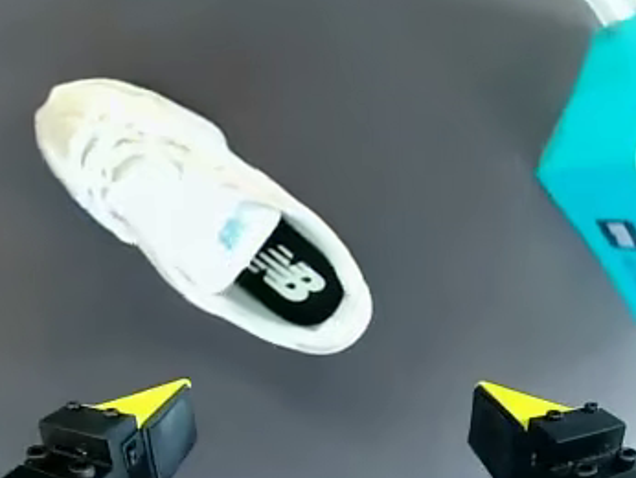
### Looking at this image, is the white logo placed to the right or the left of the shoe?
right

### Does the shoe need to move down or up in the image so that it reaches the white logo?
down

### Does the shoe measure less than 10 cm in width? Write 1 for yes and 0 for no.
1

